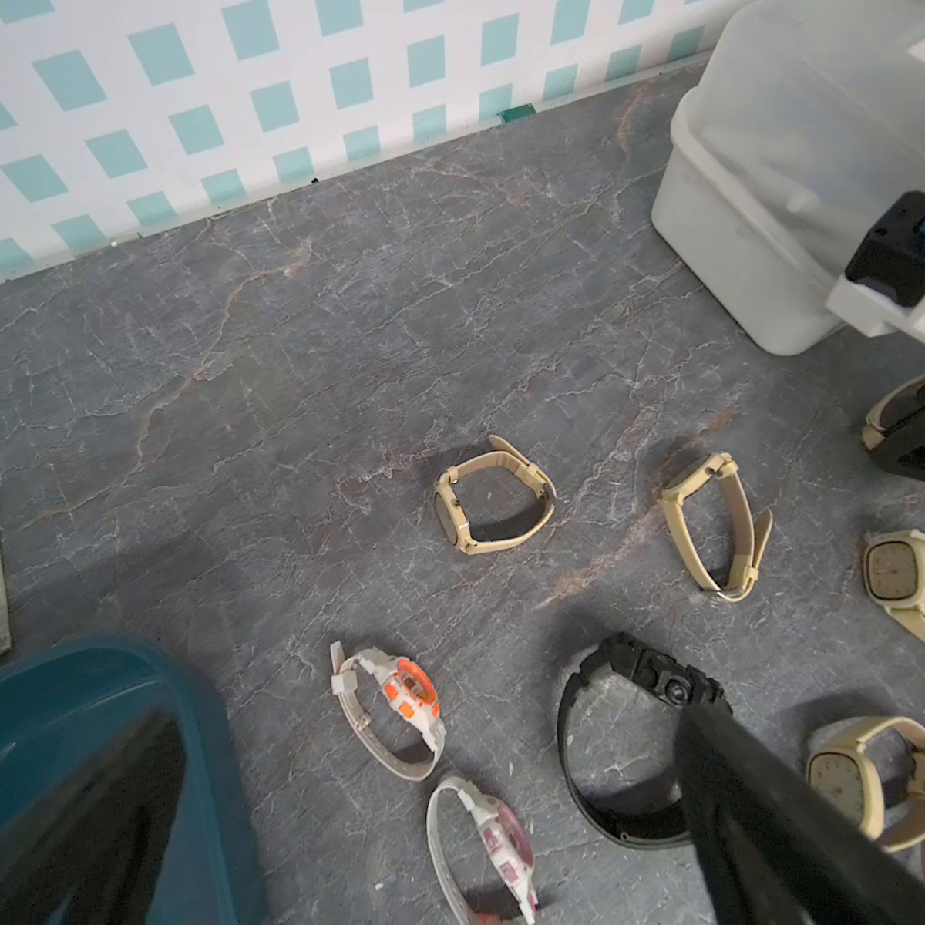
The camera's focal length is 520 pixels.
Seen from the camera, does reaching the beige watch located at (507, 457) from its right put the hand between the tan watch located at (718, 467) and the beige watch located at (507, 457)?
Answer:
yes
To crop away whatever lies beyond the beige watch located at (507, 457), on the side opposite the tan watch located at (718, 467), which edge of the image would you trim, right or left?
Answer:
left
